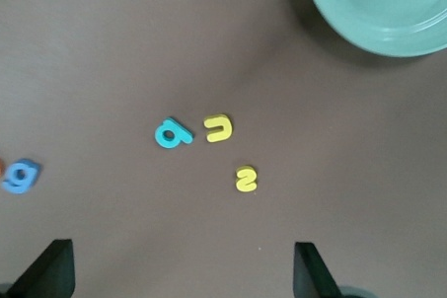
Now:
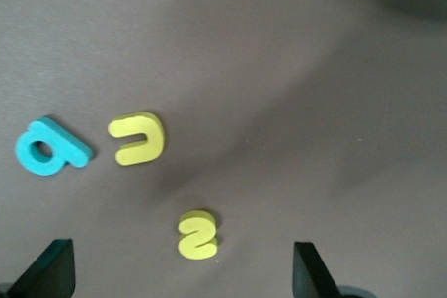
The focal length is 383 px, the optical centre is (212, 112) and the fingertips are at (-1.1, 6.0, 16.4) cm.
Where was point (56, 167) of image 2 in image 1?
[175, 143]
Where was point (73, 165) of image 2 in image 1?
[184, 142]
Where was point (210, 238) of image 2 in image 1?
[253, 180]
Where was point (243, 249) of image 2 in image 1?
[269, 186]
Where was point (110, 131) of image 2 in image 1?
[205, 124]
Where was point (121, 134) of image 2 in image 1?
[210, 126]
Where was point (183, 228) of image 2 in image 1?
[239, 174]
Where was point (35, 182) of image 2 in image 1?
[163, 152]
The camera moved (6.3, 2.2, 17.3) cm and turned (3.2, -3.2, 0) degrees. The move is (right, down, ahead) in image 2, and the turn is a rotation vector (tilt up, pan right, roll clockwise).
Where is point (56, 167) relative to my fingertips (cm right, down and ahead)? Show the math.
Match in image 1: (175, 143)
Lens distortion: small
Without the rotation = (175, 143) rotated by (-3.2, 3.2, 0) degrees = (196, 164)
Parallax in x = 196 - 56 = 140 px
Pixels from centre = 196 - 212 = -16 px
Depth = (focal length * move right - pixels from centre * move ahead) / parallax = (383 * 6.3 - (-16) * 17.3) / 140 = (2412.9 - (-276.8)) / 140 = 2689.7 / 140 = 19.2 cm
Right of the camera = (x - centre x) * depth / focal length = (56 - 212) * 19.2 / 383 = -7.8 cm
Down from the camera = (y - centre y) * depth / focal length = (167 - 112) * 19.2 / 383 = 2.8 cm
Offset = (right, down, depth) - fingertips = (-7.8, 2.8, 19.2) - (-1.1, 6.0, 16.4) = (-6.7, -3.2, 2.8) cm
Would the fingertips close on that exact spot? no
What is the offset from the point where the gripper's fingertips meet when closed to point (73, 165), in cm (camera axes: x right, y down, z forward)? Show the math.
Match in image 1: (184, 142)
Lens distortion: small
Without the rotation = (184, 142) rotated by (-3.2, 3.2, 0) degrees = (205, 164)
Parallax in x = 205 - 73 = 132 px
Pixels from centre = 205 - 212 = -7 px
Depth = (focal length * move right - pixels from centre * move ahead) / parallax = (383 * 6.3 - (-7) * 17.3) / 132 = (2412.9 - (-121.1)) / 132 = 2534 / 132 = 19.2 cm
Right of the camera = (x - centre x) * depth / focal length = (73 - 212) * 19.2 / 383 = -7.0 cm
Down from the camera = (y - centre y) * depth / focal length = (165 - 112) * 19.2 / 383 = 2.7 cm
Offset = (right, down, depth) - fingertips = (-7.0, 2.7, 19.2) - (-1.1, 6.0, 16.4) = (-5.9, -3.3, 2.8) cm
Would the fingertips close on that exact spot? no
